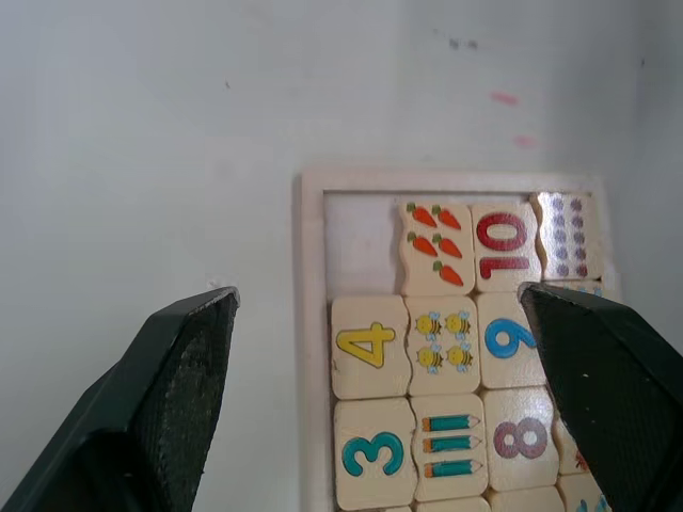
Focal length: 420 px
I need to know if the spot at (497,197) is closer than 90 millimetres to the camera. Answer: No.
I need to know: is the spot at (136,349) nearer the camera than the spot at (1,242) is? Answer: Yes.
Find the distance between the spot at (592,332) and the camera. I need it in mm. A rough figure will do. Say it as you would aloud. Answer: Seventy-five millimetres.
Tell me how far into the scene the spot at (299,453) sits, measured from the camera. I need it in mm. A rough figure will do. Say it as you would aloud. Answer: One hundred forty-four millimetres.
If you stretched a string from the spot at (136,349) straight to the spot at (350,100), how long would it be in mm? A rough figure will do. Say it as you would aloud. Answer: One hundred thirty millimetres.
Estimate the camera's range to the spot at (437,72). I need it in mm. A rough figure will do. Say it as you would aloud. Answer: One hundred seventy-three millimetres.
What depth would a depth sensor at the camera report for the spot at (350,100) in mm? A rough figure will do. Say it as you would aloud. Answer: One hundred sixty-six millimetres.
